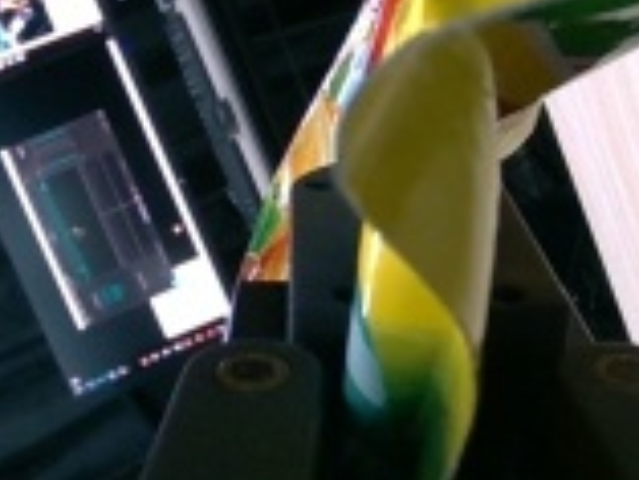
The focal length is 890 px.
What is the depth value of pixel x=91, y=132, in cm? It's 170.8 centimeters away.
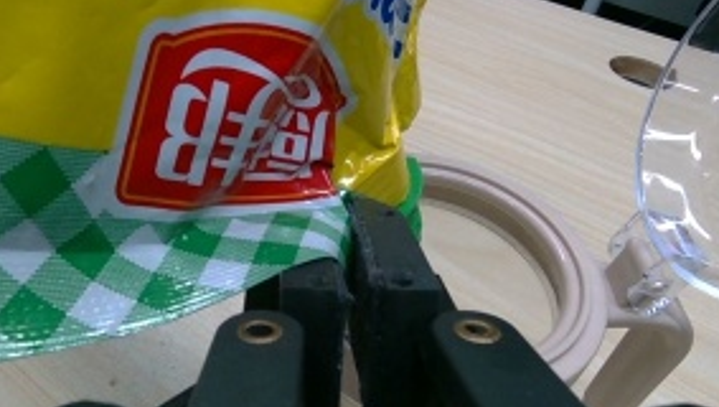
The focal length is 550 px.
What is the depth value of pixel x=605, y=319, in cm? It's 13.4 centimeters away.
